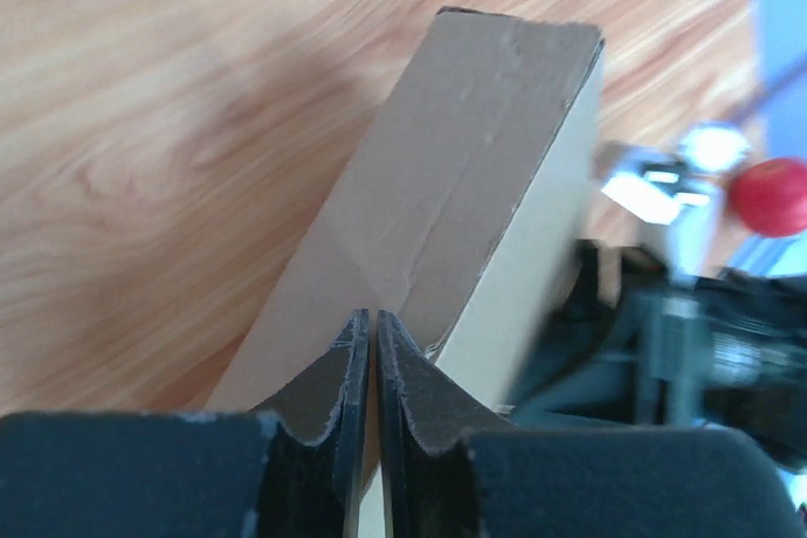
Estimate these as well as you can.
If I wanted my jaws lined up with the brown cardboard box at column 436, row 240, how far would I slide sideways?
Roughly 0.7 in to the right for the brown cardboard box at column 436, row 240.
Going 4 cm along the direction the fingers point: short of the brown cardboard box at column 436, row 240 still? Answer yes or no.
no
